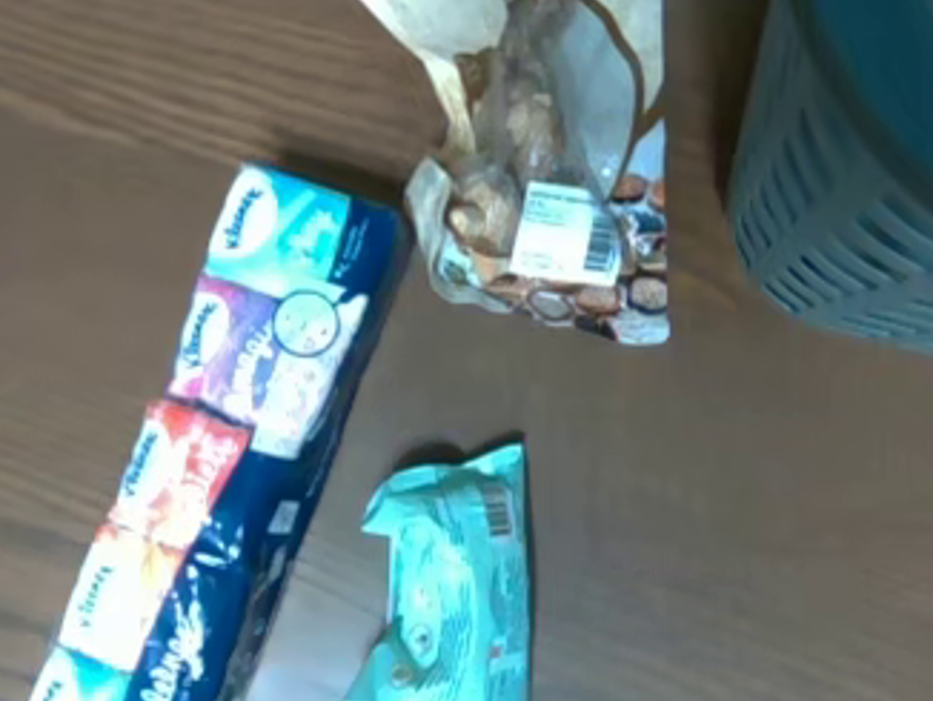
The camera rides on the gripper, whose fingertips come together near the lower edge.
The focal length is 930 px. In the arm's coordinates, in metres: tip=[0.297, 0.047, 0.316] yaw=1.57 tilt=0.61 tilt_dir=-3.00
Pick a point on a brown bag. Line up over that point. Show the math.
Brown bag: pixel (522, 67)
Going straight down, the gripper lands at: (460, 534)
Offset right in the image ~ 0.026 m
Offset up in the image ~ 0.197 m
Image right, in the arm's axes = (cos(yaw), sin(yaw)) = (cos(1.57), sin(1.57)) = (0.001, 1.000)
Image up, in the arm's axes = (-sin(yaw), cos(yaw)) = (-1.000, 0.001)
Move = offset right * image right + offset up * image up = 0.026 * (0.001, 1.000) + 0.197 * (-1.000, 0.001) = (-0.197, 0.026) m
Target = tip + move = (0.297, 0.047) + (-0.197, 0.026) = (0.100, 0.073) m
Length of the move = sqrt((-0.197)**2 + 0.026**2) = 0.199 m
Lined up to begin with (within 0.02 m)? 0.199 >= 0.02, so no
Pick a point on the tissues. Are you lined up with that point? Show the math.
Tissues: pixel (204, 507)
Going straight down, the gripper lands at: (460, 534)
Offset right in the image ~ -0.100 m
Offset up in the image ~ 0.010 m
Image right, in the arm's axes = (cos(yaw), sin(yaw)) = (cos(1.57), sin(1.57)) = (0.001, 1.000)
Image up, in the arm's axes = (-sin(yaw), cos(yaw)) = (-1.000, 0.001)
Move = offset right * image right + offset up * image up = -0.100 * (0.001, 1.000) + 0.010 * (-1.000, 0.001) = (-0.010, -0.100) m
Target = tip + move = (0.297, 0.047) + (-0.010, -0.100) = (0.287, -0.053) m
Length of the move = sqrt((-0.010)**2 + (-0.100)**2) = 0.100 m
Lined up (within 0.02 m)? 0.100 >= 0.02, so no
